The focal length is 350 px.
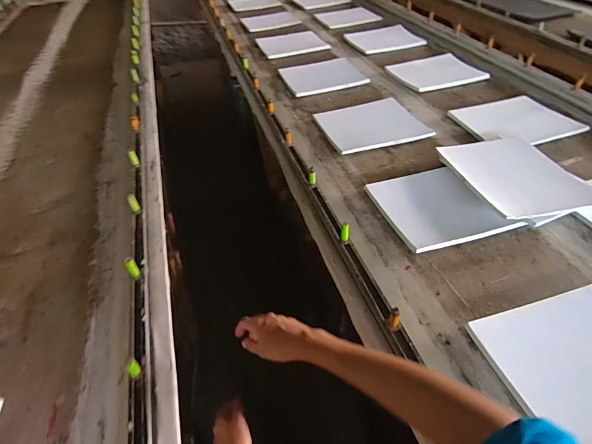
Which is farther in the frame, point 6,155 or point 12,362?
point 6,155

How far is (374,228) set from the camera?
2.453 ft

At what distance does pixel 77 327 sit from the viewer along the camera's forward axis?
0.603 m

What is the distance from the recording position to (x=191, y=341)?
1.405 meters

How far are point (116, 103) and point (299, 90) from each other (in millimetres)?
641

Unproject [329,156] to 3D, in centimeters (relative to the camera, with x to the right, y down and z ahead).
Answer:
(8.9, -17.5, 94.1)

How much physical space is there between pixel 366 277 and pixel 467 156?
414 mm

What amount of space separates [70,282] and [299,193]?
51.1cm

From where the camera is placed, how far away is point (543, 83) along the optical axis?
1138mm

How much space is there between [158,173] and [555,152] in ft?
3.405

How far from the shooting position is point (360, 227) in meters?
0.750

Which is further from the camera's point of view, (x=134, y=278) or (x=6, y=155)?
(x=6, y=155)

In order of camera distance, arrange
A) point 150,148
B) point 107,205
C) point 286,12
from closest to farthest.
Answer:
1. point 107,205
2. point 150,148
3. point 286,12

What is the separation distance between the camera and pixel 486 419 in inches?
12.21

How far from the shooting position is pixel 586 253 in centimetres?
68.8

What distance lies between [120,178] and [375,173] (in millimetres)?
658

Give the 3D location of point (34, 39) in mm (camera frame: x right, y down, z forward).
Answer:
(-1602, -1118, 2089)

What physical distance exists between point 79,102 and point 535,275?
4.717 feet

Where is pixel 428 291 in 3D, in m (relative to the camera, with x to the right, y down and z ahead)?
(0.236, 0.124, 0.637)

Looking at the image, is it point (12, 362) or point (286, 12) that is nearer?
point (12, 362)

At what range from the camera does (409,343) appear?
0.537 metres

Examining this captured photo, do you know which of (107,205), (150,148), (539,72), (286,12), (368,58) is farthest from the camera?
(286,12)

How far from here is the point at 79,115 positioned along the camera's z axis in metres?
1.158
